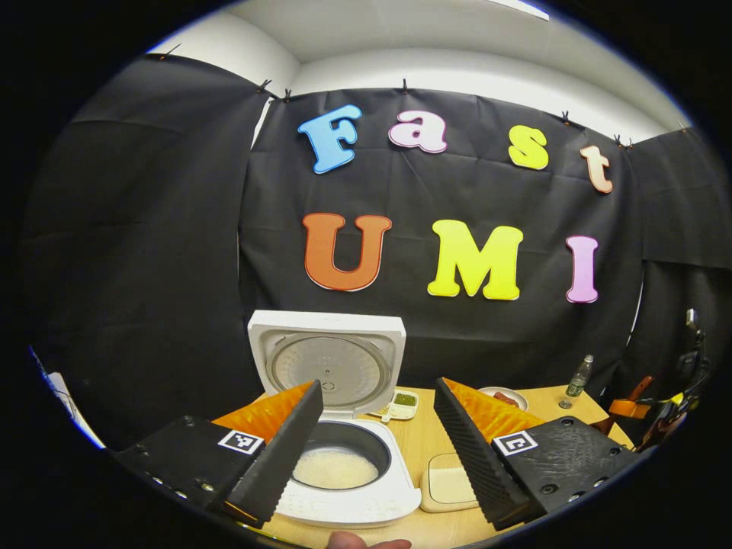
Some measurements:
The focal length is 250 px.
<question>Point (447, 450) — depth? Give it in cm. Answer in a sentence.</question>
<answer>Along the camera's viewing axis, point (447, 450) is 39.6cm out.</answer>
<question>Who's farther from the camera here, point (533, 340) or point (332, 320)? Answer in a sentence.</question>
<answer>Comparing point (332, 320) and point (533, 340), the more distant object is point (533, 340).</answer>
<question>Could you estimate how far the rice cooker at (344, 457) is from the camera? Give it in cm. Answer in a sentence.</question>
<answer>The rice cooker at (344, 457) appears at a camera distance of 34.4cm.</answer>
